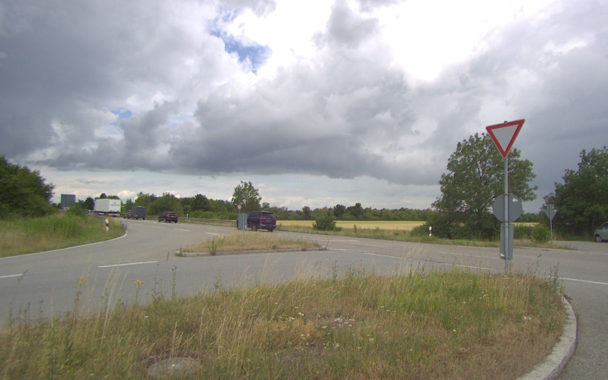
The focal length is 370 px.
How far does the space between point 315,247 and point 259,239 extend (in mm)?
2244

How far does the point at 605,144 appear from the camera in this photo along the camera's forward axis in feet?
128

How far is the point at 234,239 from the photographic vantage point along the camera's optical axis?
1403 centimetres

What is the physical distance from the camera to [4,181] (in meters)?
30.4

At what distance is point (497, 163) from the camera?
28801mm

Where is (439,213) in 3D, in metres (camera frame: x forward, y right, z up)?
(33.03, 12.07, -2.01)

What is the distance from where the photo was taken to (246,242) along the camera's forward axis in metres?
13.4

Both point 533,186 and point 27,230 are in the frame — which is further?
point 533,186

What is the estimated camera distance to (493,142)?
813cm

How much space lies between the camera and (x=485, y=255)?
14059mm

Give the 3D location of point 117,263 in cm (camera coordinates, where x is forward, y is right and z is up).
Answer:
(969, -501, -189)

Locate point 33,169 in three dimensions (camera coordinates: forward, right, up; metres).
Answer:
(35.37, -26.46, 1.94)

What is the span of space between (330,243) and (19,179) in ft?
94.9

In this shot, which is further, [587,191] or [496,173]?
[587,191]

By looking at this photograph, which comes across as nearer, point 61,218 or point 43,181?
point 61,218

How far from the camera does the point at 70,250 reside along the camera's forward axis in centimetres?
1288

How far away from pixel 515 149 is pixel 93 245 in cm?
2990

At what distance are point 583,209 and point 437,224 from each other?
16140 millimetres

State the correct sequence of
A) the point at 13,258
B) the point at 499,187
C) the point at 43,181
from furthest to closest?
the point at 43,181 → the point at 499,187 → the point at 13,258

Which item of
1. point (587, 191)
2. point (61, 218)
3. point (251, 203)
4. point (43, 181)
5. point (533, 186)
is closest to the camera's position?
point (61, 218)

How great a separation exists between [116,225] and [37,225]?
7647 mm

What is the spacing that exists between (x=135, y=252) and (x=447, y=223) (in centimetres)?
2689

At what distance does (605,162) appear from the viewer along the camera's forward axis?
126 ft
